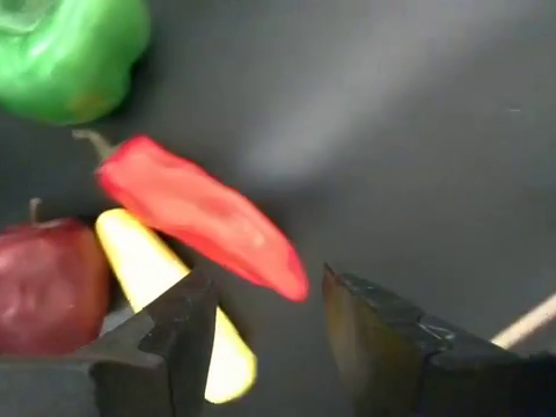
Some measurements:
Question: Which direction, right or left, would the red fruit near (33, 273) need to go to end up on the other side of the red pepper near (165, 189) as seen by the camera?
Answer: Right.

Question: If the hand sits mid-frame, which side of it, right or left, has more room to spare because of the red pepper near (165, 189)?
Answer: Right.

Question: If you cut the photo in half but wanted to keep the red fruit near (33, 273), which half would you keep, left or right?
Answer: Left.

